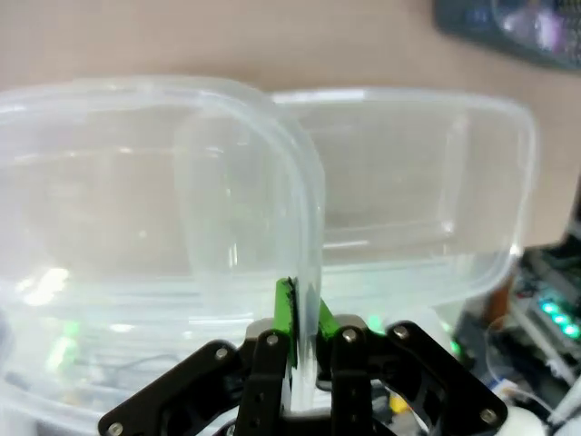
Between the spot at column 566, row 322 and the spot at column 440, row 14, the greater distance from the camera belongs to the spot at column 566, row 322.
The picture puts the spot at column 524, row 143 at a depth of 0.35 m.
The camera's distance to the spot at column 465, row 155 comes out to 0.35 m.
